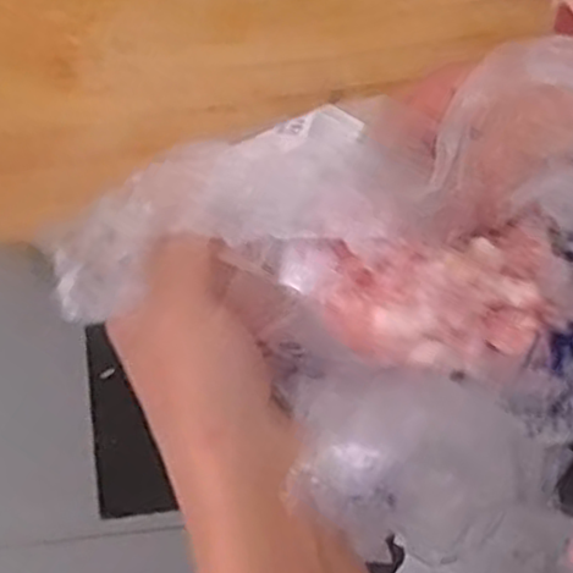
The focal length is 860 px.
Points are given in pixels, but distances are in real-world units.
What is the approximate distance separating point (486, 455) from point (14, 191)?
12.30 inches

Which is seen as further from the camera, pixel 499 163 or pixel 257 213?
pixel 499 163

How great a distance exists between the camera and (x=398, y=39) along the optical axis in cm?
50.2

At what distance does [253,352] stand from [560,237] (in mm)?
116

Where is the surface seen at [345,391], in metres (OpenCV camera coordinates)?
(0.017, 0.031, 0.266)

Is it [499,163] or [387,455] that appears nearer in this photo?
[387,455]

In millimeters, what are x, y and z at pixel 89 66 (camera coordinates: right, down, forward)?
(-116, -130, 493)

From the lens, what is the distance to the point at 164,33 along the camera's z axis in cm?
49.9

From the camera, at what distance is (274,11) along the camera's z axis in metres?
0.502

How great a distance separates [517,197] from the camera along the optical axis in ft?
0.963

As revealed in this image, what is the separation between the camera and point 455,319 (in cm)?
25.5

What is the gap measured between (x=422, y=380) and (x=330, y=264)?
0.155 feet

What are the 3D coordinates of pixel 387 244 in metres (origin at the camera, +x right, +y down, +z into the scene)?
(0.029, -0.012, 0.248)

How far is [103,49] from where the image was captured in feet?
1.626

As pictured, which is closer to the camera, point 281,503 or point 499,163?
point 281,503

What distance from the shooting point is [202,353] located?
0.261m

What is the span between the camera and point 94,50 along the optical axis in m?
0.495

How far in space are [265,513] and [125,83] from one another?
0.313 meters

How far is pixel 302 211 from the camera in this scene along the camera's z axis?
0.253m

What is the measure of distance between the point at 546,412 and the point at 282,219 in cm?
10.3
